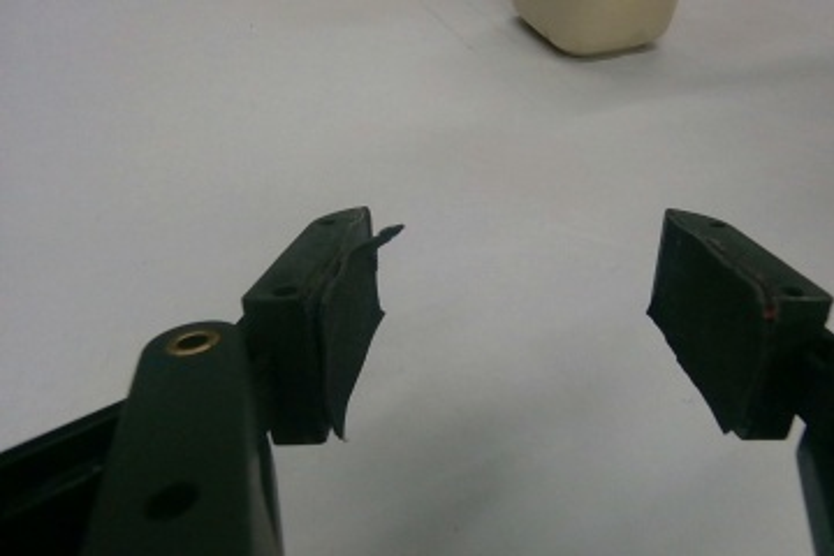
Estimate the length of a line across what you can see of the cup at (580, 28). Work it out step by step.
True size ~ 7.9 cm
Opposite edges: (531, 28), (666, 28)
Apparent size = 666 - 531 = 135 px
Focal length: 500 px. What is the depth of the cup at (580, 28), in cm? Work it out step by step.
Distance = focal length * true size / apparent size = 500 * 7.9 / 135 = 29.3 cm
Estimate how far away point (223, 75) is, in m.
0.250
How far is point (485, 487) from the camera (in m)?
0.127
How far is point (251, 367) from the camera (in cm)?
7.4
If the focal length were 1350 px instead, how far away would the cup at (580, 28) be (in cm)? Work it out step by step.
Distance = focal length * true size / apparent size = 1350 * 7.9 / 135 = 79.0 cm
